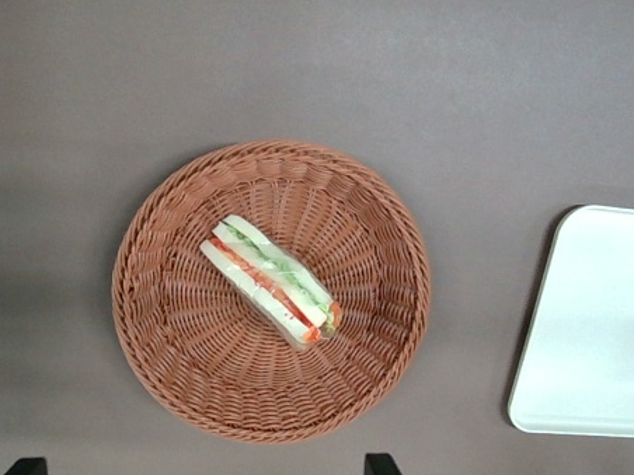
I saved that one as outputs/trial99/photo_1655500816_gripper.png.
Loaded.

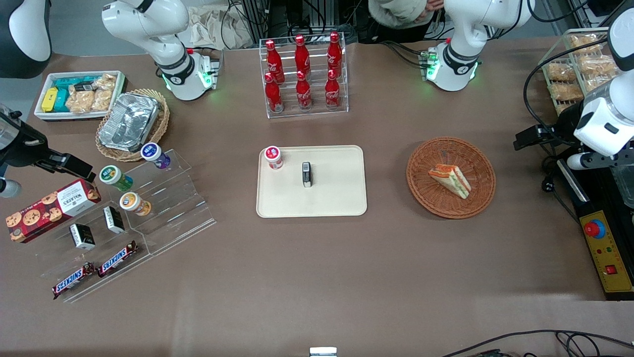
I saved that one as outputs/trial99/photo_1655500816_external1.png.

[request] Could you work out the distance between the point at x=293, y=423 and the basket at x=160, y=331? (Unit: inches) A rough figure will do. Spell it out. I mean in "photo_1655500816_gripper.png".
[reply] Six inches
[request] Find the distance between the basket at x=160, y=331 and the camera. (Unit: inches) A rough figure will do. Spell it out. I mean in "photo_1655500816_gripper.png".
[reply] Twenty inches
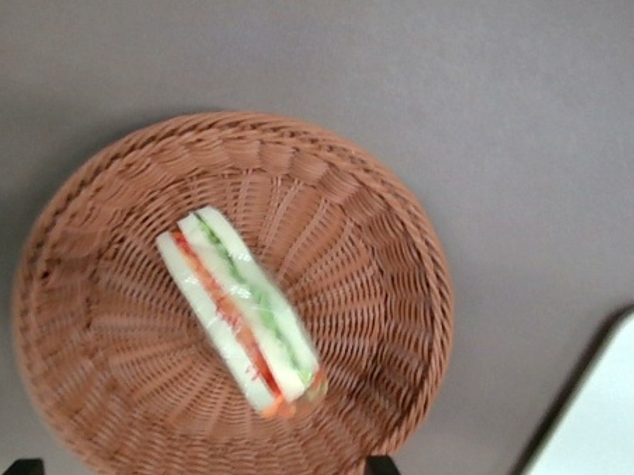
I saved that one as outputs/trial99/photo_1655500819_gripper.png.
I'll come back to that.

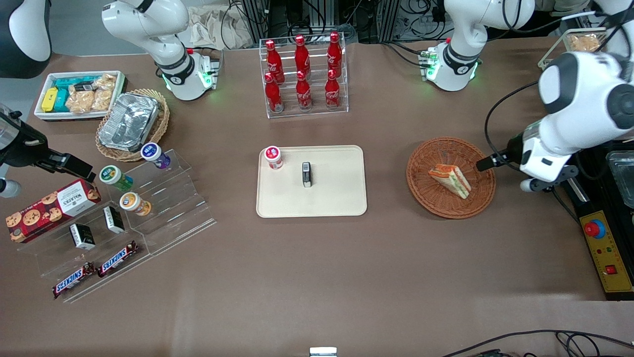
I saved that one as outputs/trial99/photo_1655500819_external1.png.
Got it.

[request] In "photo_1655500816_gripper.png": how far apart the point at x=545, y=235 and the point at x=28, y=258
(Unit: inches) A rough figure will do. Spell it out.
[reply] Twenty-one inches
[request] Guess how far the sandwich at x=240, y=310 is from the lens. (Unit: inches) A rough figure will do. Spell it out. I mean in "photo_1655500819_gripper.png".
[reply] Twelve inches
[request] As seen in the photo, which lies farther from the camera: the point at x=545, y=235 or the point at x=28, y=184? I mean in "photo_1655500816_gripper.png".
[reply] The point at x=545, y=235
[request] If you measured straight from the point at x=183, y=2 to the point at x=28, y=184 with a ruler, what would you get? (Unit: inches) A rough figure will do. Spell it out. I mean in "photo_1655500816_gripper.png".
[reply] Eight inches
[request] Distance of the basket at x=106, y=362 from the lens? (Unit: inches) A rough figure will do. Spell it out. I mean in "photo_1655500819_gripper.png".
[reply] Fifteen inches
